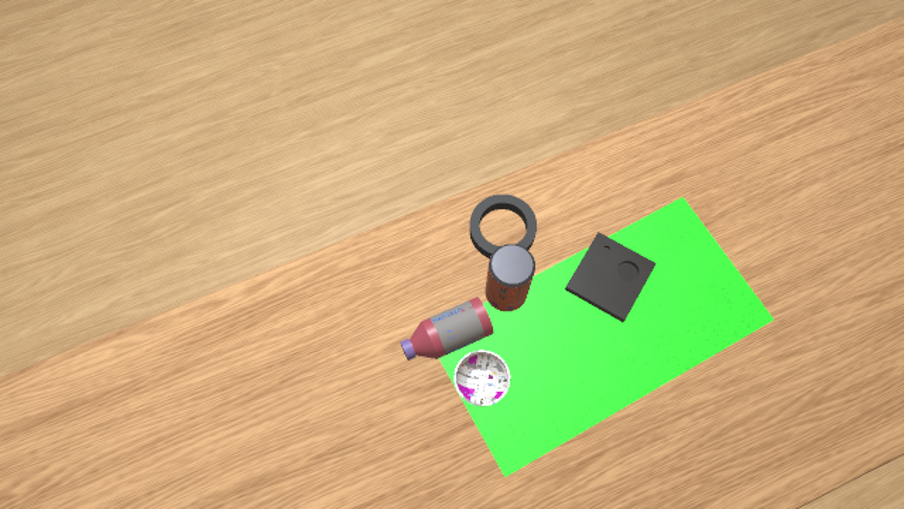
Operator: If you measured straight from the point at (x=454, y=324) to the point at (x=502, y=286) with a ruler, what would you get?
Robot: 9.4 cm
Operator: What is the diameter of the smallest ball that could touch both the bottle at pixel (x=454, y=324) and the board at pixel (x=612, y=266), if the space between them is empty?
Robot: 13.6 cm
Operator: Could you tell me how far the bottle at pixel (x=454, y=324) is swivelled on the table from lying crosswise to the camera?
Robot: 25°
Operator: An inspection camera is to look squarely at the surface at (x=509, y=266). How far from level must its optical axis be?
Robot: 90°
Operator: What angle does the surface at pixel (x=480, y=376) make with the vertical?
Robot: 89°
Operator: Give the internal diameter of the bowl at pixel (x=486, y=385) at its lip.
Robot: 7.6 cm
